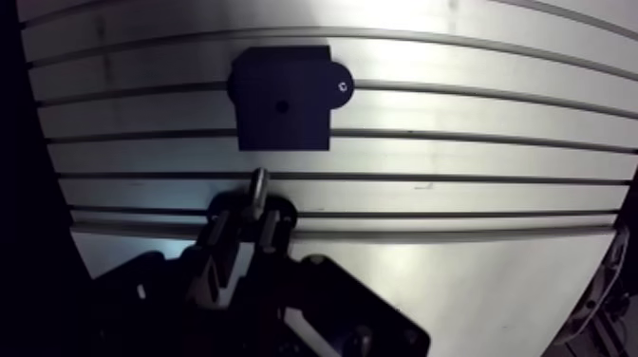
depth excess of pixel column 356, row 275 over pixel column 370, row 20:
150mm
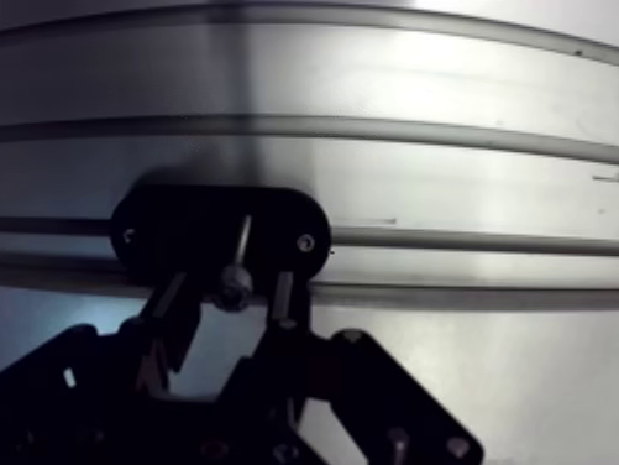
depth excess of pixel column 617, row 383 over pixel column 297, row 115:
31mm
